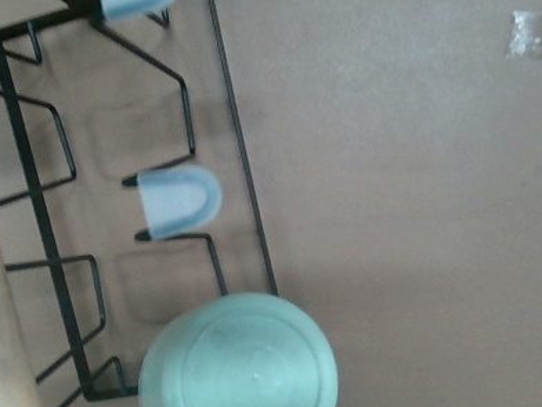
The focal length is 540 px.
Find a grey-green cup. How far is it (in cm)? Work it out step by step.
Position in the image: (237, 385)
Opposite edges: (138, 385), (338, 385)
Size in pixels = 338 - 138 = 200 px
Physical size: about 8.2 cm
Distance = focal length * physical size / size in pixels = 540 * 8.2 / 200 = 22.1 cm
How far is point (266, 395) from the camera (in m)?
0.20
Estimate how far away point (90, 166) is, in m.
0.32
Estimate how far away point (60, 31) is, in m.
0.31
